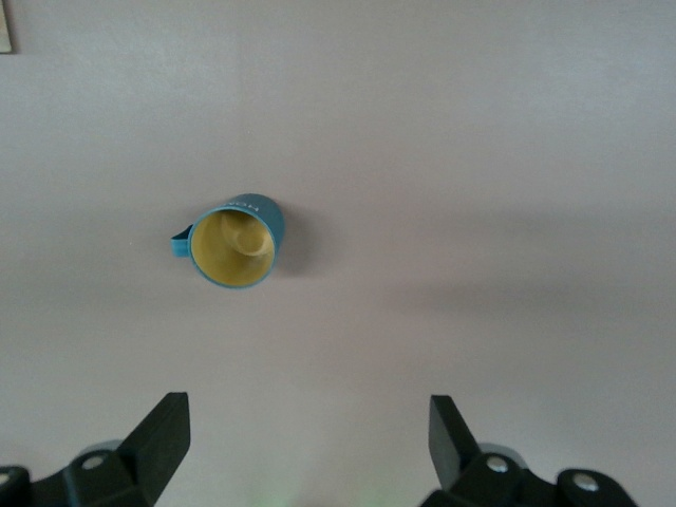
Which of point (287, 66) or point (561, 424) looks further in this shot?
point (561, 424)

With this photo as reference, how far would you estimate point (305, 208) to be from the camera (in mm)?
470

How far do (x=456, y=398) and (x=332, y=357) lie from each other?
0.578ft

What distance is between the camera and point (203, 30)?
41.5cm

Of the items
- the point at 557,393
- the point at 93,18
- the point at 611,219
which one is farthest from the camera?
the point at 557,393

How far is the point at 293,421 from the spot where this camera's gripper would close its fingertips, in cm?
43.4

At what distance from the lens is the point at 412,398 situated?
0.543 meters

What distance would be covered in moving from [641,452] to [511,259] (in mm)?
352

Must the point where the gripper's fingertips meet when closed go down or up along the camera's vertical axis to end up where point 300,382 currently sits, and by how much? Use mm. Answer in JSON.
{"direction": "down", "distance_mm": 109}

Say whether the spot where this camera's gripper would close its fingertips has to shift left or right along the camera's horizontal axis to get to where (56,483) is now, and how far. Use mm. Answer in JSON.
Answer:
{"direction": "left", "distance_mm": 60}

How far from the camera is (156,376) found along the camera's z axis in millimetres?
543

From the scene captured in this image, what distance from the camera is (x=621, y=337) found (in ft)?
1.664

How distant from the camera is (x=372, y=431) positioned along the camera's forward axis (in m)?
0.562

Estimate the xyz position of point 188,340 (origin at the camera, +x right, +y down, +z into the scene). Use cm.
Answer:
(-19.6, 11.0, 52.5)

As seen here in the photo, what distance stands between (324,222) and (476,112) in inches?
7.99

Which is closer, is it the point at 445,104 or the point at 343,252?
the point at 445,104

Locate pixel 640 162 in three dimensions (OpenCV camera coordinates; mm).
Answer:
(328, -102, 443)

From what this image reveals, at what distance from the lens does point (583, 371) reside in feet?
1.718

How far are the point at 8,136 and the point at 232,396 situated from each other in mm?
406

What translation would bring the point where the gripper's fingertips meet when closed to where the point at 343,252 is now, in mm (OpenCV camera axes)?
(14, -62, 320)

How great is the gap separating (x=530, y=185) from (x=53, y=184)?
54.4cm

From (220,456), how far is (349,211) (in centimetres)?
40.1

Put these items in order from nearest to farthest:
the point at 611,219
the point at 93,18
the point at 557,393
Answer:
the point at 93,18 → the point at 611,219 → the point at 557,393

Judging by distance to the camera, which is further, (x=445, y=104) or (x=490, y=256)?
(x=490, y=256)

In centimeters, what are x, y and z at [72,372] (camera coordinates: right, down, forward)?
(-36.1, 15.8, 54.5)

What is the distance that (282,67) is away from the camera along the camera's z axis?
0.423 metres

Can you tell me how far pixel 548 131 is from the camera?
0.436 m
